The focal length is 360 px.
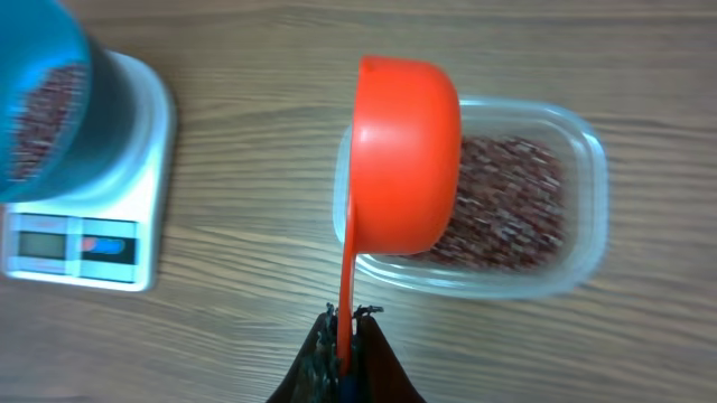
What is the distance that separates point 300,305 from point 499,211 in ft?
0.567

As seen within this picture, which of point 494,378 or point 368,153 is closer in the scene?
point 368,153

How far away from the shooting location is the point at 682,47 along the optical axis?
27.5 cm

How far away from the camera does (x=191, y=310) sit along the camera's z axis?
12.62 inches

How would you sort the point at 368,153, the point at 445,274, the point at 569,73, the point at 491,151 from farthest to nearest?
the point at 569,73 → the point at 491,151 → the point at 445,274 → the point at 368,153

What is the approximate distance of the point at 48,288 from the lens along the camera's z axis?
353mm

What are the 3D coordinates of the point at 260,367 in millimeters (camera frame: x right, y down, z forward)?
(-79, 140, 301)

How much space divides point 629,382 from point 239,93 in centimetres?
38.7

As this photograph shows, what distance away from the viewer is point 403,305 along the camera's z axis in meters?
0.286

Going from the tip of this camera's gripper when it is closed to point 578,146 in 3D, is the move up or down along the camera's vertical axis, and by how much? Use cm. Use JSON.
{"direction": "up", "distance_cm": 6.7}

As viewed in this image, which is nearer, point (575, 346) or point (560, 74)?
point (575, 346)

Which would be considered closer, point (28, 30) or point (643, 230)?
point (643, 230)

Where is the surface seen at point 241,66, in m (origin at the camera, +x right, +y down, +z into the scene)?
(-0.109, -0.128, 0.348)

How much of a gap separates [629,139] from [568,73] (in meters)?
0.068

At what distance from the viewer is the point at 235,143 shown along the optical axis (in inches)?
13.23

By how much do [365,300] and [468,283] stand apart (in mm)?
104

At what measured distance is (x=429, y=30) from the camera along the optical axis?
1.038ft

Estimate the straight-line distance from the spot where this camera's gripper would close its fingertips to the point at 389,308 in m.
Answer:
0.202

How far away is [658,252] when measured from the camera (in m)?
0.258

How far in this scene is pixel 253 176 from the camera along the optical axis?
328 millimetres

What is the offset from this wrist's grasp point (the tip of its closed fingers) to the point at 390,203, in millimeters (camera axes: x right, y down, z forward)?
(9, -34, -2)

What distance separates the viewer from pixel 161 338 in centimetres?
32.2

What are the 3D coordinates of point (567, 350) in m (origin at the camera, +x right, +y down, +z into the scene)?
(0.152, 0.109, 0.259)

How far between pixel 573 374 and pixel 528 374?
0.030m

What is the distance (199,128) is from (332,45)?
0.147 meters

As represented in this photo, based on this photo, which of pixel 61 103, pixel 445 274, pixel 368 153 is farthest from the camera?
pixel 61 103

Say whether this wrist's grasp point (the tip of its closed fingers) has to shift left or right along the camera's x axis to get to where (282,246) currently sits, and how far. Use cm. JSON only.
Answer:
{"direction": "left", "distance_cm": 6.2}
